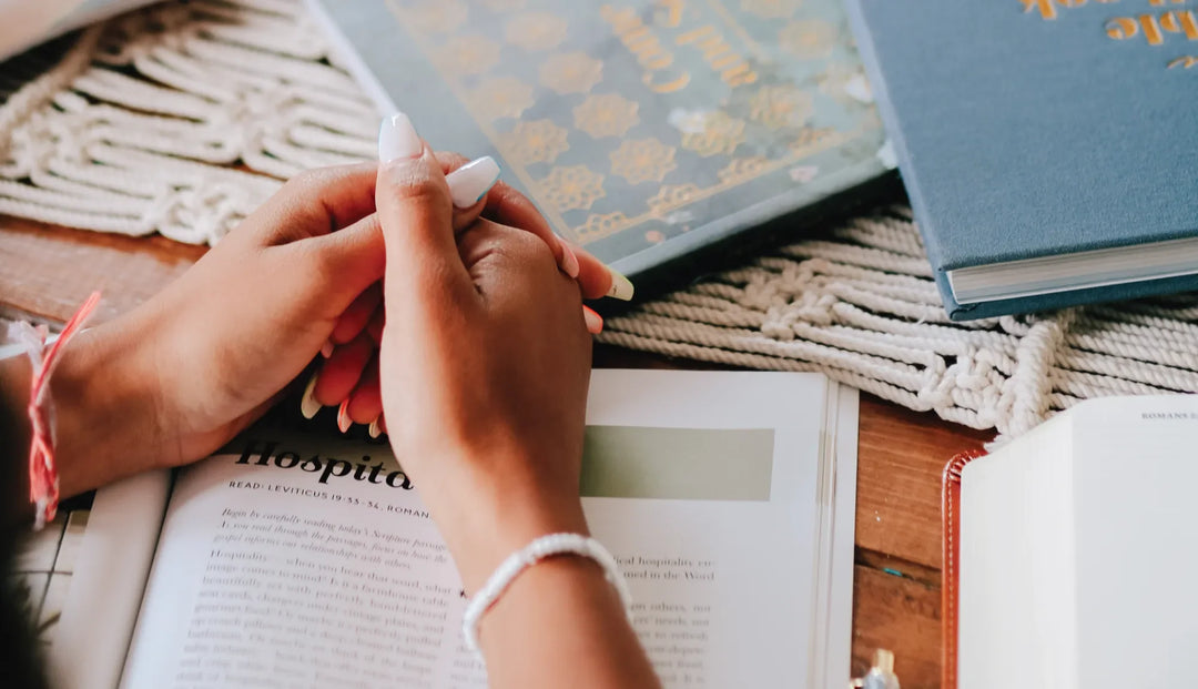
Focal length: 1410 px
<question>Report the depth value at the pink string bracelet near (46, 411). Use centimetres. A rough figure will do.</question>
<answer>56 cm</answer>
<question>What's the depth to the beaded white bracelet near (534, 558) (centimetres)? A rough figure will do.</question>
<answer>50 cm</answer>
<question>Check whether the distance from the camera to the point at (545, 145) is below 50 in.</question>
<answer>yes</answer>
